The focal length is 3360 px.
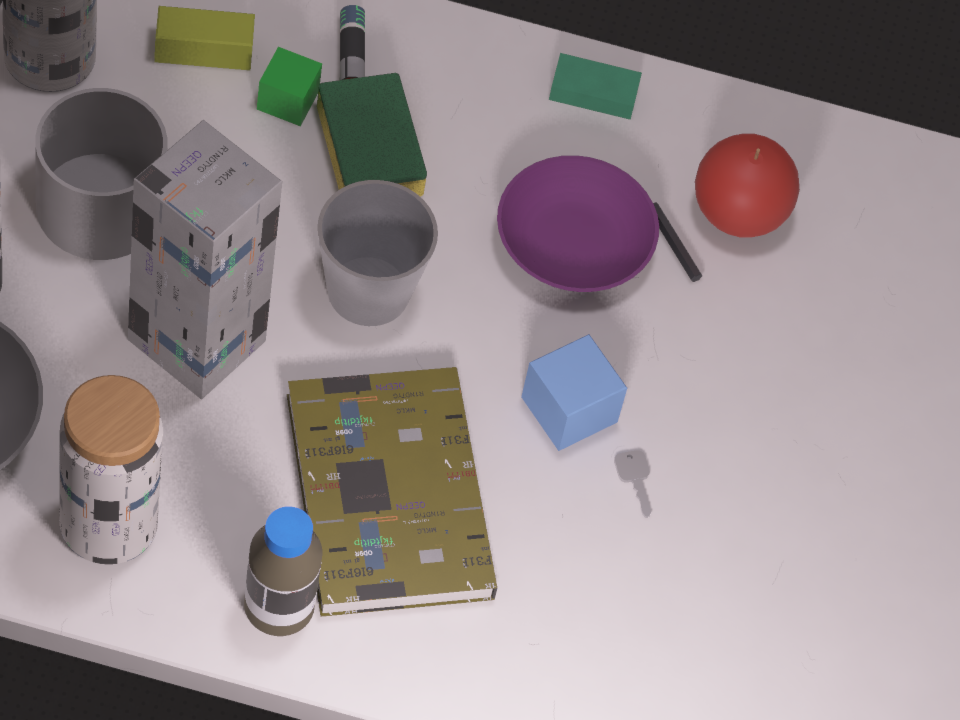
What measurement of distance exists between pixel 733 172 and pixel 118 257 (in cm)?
43.4

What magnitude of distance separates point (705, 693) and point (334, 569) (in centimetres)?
25.8

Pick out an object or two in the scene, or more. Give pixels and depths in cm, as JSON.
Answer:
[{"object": "book", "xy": [391, 491], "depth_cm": 224.4}, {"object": "block", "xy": [595, 86], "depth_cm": 243.8}]

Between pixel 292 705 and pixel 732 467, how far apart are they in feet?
1.154

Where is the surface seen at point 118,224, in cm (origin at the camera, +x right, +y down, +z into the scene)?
(-24.8, -9.3, 230.1)

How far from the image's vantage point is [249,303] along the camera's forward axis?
2.242m

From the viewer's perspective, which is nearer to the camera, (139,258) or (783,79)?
(139,258)

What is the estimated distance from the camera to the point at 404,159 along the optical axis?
237.3 centimetres

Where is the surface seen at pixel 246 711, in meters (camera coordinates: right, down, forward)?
(-0.221, 0.333, 3.180)

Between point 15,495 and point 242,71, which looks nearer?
point 15,495

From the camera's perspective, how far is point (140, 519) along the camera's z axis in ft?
7.122

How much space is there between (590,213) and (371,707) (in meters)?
0.421

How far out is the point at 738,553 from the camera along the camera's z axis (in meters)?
2.270

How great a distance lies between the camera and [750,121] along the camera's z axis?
96.79 inches

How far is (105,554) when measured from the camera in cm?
219.5

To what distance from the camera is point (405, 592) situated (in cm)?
220.6

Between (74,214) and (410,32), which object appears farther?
(410,32)

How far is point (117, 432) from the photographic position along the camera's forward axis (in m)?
2.098
